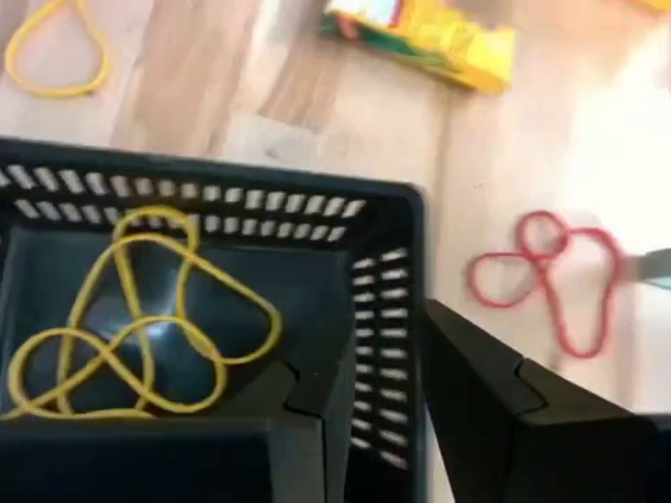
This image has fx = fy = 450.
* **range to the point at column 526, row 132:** 23 centimeters
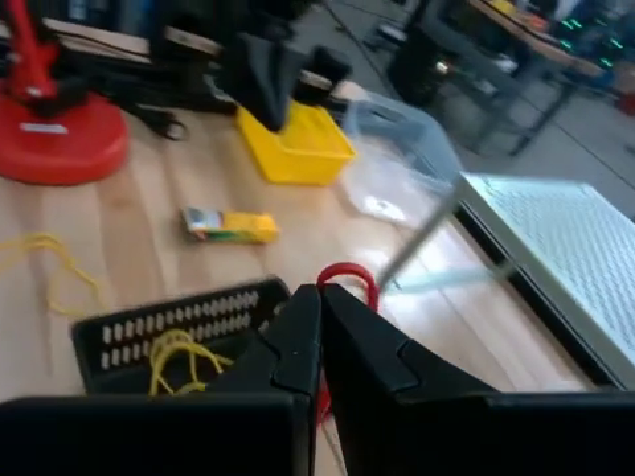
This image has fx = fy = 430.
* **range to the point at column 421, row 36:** 336 centimeters
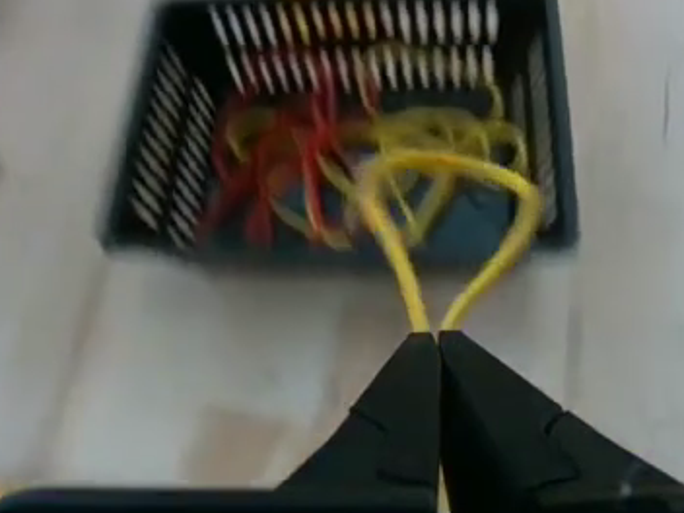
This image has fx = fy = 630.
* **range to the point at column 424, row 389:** 8 centimeters
